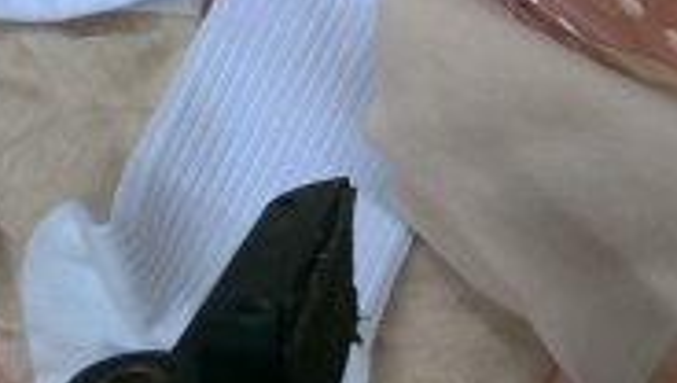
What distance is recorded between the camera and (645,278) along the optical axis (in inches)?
5.01

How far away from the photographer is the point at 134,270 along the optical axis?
18.1 cm

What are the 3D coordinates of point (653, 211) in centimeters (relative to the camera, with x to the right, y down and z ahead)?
(5.0, 0.3, 12.2)

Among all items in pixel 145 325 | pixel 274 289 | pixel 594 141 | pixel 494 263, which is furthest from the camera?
pixel 145 325

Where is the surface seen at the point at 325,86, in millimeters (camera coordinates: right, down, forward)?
(-2, -26, 199)

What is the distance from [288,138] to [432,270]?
1.86 inches

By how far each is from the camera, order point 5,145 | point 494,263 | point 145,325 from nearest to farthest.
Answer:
point 494,263
point 145,325
point 5,145

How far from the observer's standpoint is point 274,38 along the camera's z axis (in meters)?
0.201

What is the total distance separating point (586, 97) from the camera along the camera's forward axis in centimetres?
12.9

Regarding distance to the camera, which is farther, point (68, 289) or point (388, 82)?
point (68, 289)

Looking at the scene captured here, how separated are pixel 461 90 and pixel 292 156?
6.0 cm

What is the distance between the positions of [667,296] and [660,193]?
1.7 centimetres

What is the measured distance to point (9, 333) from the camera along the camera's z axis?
210 millimetres

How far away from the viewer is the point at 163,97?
0.643ft

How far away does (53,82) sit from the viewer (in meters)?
0.213

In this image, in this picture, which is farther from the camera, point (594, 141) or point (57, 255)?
point (57, 255)

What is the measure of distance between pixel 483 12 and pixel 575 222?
0.143 ft

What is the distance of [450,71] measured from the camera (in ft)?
0.493

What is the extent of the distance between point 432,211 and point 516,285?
26 millimetres

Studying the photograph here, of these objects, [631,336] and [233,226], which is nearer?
[631,336]

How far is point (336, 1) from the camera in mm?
202

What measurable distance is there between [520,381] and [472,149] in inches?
2.65

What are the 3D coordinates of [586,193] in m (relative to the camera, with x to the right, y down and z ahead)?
(0.043, 0.000, 0.132)
